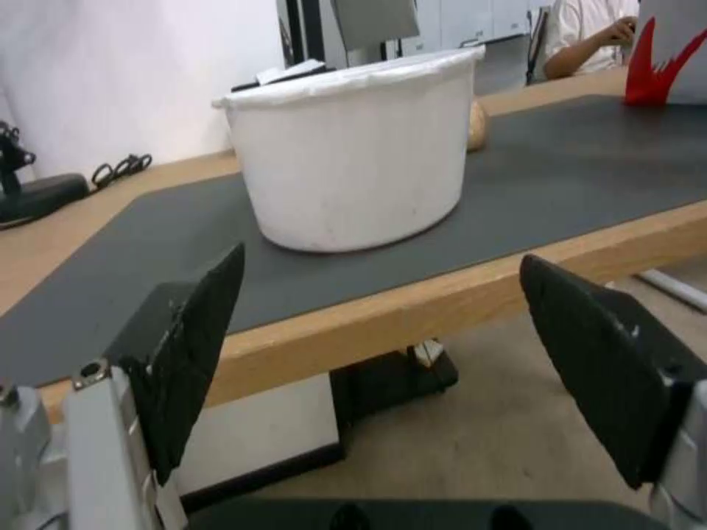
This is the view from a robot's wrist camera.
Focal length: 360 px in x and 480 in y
Range to point (425, 93)? Give it in millimetres. Leave out the unit.
Answer:
242
What's the distance from my viewpoint to the bowl at (353, 154)? Give it in millimetres. Leave out the unit.
Answer:
246
What's the camera's distance to point (250, 313)? Give it in millimetres. Leave out the unit.
Answer:
238
From the camera, how far is point (24, 369)? Give it in millimetres. Leave out the unit.
Answer:
218
